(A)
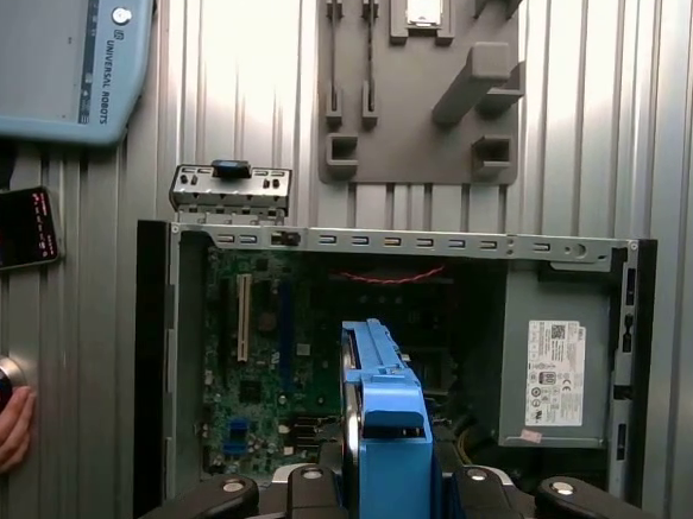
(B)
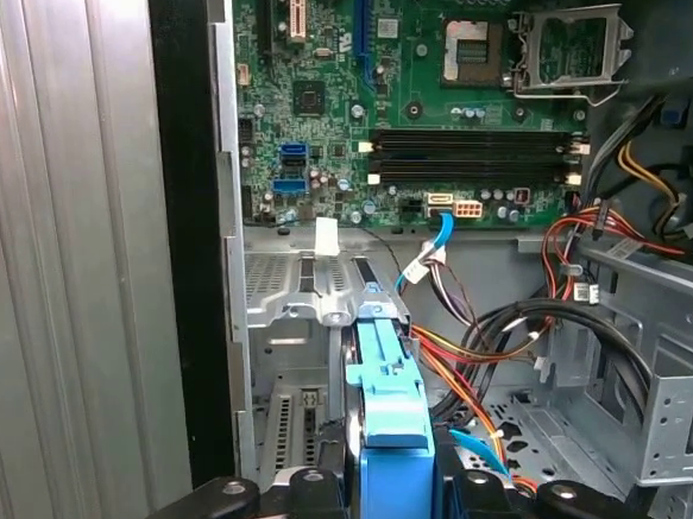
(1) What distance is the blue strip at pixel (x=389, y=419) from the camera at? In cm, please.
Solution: ~13 cm.
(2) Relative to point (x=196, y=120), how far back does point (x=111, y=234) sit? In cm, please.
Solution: ~18 cm.
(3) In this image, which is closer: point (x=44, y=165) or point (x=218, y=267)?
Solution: Point (x=218, y=267).
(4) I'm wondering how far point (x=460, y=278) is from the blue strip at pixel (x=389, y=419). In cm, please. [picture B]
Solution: ~25 cm.
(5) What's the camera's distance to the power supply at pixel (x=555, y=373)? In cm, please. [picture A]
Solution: ~34 cm.
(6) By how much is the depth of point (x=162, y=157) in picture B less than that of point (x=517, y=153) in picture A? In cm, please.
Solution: 32 cm.
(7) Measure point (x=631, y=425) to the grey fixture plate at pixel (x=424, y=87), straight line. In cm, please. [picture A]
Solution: ~36 cm.
